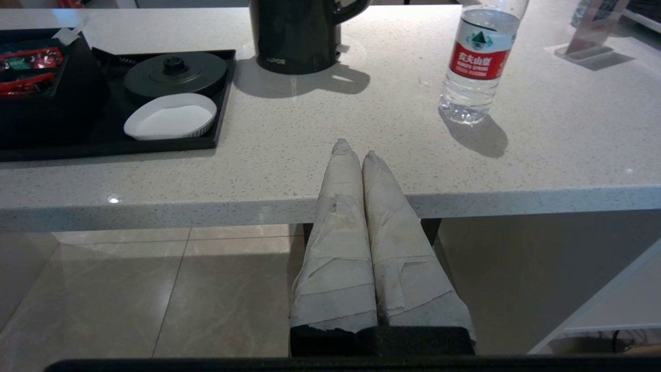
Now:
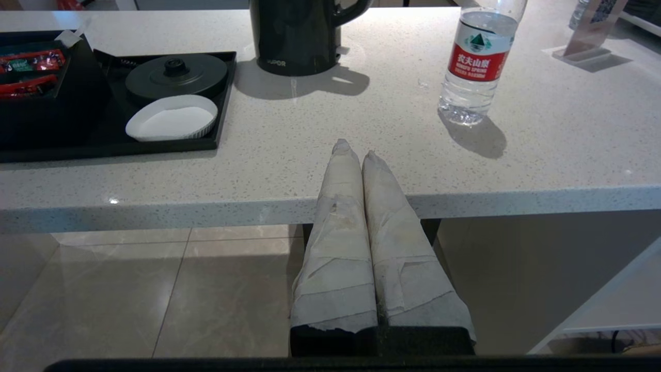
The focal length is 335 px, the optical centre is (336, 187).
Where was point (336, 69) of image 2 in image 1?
[337, 67]
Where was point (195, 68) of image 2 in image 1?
[195, 66]
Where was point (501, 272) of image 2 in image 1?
[501, 271]
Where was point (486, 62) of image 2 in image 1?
[488, 60]
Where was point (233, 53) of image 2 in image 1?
[233, 52]
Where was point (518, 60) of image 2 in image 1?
[520, 58]
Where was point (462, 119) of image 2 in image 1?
[463, 117]
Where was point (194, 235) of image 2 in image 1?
[195, 234]
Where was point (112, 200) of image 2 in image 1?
[111, 200]
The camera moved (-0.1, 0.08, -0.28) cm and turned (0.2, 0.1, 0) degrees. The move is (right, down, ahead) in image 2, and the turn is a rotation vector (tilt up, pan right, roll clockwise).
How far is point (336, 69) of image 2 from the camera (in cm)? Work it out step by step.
In image 1: (337, 67)
Lens distortion: small
Corrected for the turn = (337, 67) rotated by (-0.2, -0.1, 0) degrees = (336, 68)
Disparity in y = 68 - 69 = -1 px, too small to triangulate
Depth: about 53.8 cm
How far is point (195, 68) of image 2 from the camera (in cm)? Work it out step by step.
In image 1: (195, 66)
Lens distortion: small
Corrected for the turn = (195, 66) rotated by (-0.2, -0.1, 0) degrees = (194, 67)
Disparity in x = 194 - 195 = -1 px, too small to triangulate
Depth: about 48.5 cm
